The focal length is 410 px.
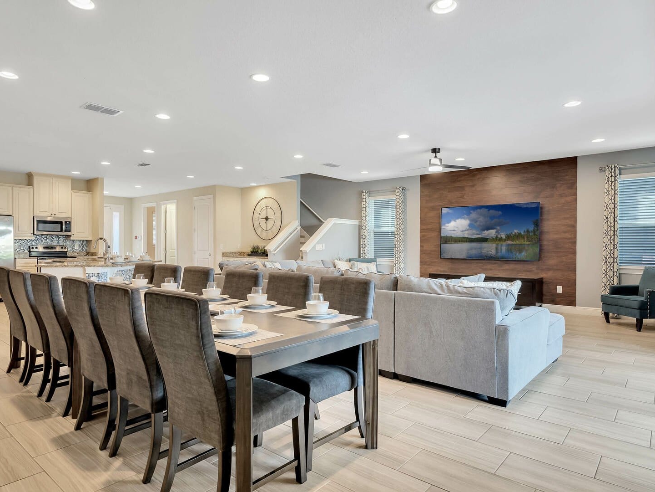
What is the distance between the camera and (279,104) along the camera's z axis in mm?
3990

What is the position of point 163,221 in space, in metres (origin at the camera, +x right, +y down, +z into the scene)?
(-4.69, -0.70, 11.63)

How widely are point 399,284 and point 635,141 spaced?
4590 mm

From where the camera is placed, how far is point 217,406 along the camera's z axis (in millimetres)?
1628

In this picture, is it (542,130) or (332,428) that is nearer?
(332,428)

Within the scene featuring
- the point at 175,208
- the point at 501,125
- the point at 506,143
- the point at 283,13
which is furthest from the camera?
the point at 175,208

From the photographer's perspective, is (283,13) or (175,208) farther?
(175,208)

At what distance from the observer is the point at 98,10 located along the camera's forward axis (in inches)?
93.3

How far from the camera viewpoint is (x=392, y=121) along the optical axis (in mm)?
4600

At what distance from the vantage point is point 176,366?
172cm

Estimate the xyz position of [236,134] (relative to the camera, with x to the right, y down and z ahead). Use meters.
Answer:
(-1.14, -1.40, 5.10)

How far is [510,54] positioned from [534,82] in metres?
0.67

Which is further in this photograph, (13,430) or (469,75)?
(469,75)

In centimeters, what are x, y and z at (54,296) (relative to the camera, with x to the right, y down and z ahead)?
(-185, 34, 273)

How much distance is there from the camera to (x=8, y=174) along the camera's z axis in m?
7.79

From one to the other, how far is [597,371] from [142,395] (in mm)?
3874

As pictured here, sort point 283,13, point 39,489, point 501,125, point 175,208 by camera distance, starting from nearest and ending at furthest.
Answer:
point 39,489, point 283,13, point 501,125, point 175,208

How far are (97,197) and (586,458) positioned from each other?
917 centimetres

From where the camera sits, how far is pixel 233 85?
353 centimetres

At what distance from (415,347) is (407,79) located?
2.22 meters

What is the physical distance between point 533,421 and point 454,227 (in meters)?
5.65

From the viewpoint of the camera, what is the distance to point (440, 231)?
27.1ft

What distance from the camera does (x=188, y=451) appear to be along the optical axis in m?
2.32
